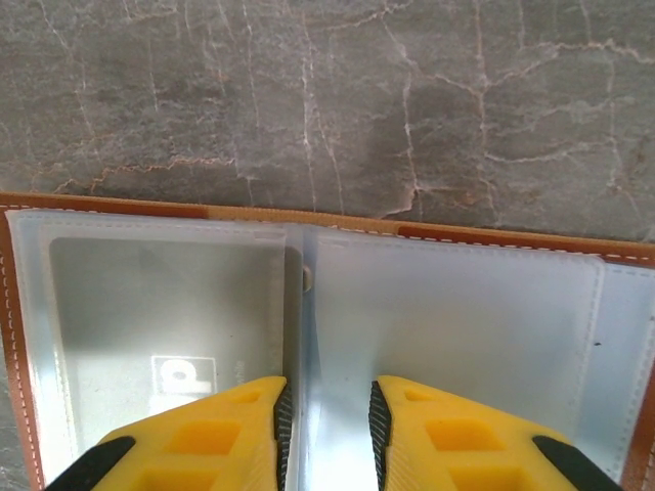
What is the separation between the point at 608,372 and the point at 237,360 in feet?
0.26

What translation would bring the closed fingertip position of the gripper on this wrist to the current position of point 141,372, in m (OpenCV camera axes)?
(-0.047, -0.003, 0.003)

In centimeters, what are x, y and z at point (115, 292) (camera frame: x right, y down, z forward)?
(-5.1, 1.2, 9.3)

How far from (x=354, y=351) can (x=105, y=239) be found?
0.06 metres

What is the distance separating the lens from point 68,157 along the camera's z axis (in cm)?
10.2

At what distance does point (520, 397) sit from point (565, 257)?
31 millimetres

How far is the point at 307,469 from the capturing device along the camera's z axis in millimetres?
97

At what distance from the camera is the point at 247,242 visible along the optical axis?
3.33 inches

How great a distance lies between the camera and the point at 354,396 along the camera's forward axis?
90mm

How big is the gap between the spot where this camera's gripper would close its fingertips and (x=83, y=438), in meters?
0.07

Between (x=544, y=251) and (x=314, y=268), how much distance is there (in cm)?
4.6

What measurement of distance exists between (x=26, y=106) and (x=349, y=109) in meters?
0.09

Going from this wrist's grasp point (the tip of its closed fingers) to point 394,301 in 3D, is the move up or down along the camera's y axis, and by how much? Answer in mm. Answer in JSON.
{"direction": "up", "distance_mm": 23}

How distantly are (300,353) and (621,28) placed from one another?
0.09 meters

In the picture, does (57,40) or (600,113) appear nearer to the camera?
(600,113)

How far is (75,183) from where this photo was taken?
0.341 feet

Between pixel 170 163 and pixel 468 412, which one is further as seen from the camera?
pixel 170 163

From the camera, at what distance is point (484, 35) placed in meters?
0.07

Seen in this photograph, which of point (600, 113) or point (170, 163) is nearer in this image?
point (600, 113)

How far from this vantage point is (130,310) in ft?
0.30

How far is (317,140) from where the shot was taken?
8.6cm

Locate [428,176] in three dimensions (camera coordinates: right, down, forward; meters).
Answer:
(0.020, -0.014, 0.083)

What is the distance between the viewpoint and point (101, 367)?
3.89 inches

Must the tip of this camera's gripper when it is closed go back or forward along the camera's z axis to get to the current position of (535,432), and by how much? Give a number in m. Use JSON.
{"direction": "back", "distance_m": 0.030}

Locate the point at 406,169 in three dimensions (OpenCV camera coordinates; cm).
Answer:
(1.6, -1.5, 8.3)
